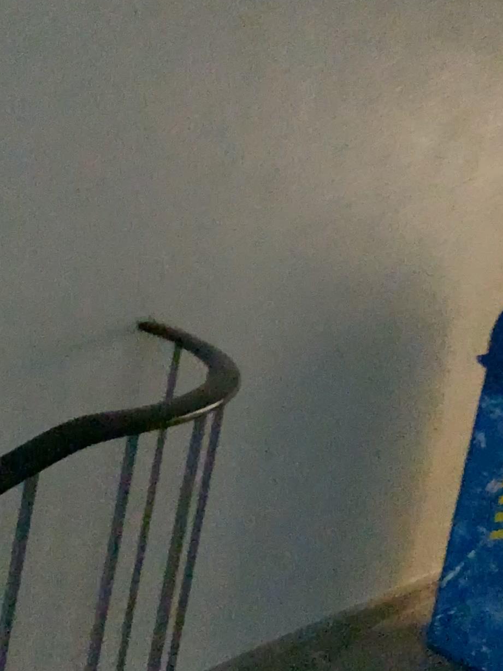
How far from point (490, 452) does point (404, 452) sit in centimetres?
28

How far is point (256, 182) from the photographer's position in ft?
5.96

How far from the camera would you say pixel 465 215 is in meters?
2.54

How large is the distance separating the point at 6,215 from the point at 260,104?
0.63m

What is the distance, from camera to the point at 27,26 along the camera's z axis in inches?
51.5

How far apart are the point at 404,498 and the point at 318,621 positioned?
0.48 metres

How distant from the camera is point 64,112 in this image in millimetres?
1398

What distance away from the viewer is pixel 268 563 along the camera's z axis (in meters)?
2.20

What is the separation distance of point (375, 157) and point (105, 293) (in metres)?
0.87

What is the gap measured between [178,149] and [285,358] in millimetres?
620

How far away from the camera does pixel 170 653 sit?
194cm

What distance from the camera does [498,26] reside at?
241cm

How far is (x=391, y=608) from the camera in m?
2.70

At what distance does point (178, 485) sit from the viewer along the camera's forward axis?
1.67 meters

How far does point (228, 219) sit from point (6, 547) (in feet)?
2.48

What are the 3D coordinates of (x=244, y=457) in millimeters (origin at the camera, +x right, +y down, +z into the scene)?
(-16, 278, 2011)

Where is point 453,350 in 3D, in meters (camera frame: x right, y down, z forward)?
(0.61, 0.05, 2.69)

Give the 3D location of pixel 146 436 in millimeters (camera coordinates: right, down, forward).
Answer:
(-194, 185, 1611)
